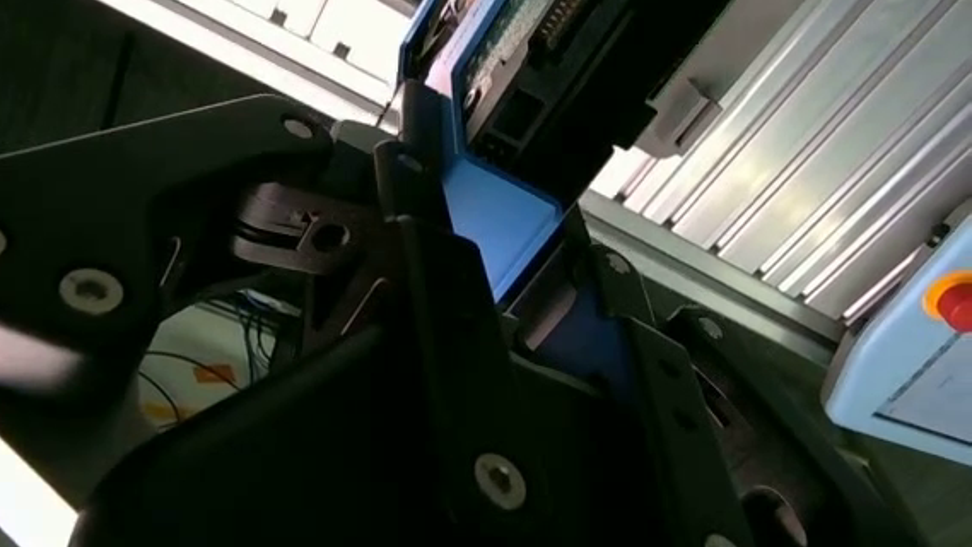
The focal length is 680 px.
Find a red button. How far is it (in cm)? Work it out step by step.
Location: (955, 303)
Endpoints: (954, 286), (954, 329)
Apparent size = 329 − 286 = 43 px
Real size ≈ 2.6 cm
Distance = focal length × real size / apparent size = 680 × 2.6 / 43 = 41.1 cm
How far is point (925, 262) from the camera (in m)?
0.412
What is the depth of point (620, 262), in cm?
12.5
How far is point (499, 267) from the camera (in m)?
0.137
